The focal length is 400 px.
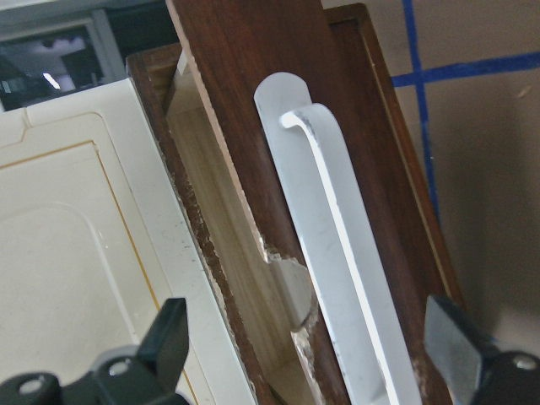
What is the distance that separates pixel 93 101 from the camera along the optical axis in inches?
10.63

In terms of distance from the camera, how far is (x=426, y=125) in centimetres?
32.8

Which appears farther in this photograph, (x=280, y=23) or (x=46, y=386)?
(x=280, y=23)

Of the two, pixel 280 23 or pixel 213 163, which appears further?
pixel 213 163

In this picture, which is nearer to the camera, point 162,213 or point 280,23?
point 280,23

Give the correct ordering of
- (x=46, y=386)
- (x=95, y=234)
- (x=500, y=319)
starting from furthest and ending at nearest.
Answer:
(x=500, y=319), (x=95, y=234), (x=46, y=386)

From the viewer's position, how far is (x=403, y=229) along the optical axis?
344 mm

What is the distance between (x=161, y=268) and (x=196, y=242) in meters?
0.030

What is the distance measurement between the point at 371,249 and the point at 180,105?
17.6cm

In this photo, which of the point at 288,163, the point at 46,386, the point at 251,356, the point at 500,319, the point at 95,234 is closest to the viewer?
the point at 46,386

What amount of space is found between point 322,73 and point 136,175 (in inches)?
5.97

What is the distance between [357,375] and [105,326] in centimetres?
17.1

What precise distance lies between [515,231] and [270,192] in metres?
0.208

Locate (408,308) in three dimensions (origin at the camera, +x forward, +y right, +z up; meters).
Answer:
(0.214, 0.071, -0.058)

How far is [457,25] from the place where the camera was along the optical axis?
26.9 cm

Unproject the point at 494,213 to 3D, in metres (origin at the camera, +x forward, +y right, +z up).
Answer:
(0.302, 0.166, -0.009)

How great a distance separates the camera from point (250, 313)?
29.7 centimetres

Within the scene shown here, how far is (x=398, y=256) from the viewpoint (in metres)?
0.216

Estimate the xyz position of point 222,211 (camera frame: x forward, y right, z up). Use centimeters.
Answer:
(29.1, -4.0, -0.8)

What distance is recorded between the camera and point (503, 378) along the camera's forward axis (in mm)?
91

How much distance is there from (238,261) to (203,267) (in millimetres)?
25

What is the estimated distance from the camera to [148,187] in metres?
0.279

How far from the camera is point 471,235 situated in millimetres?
332
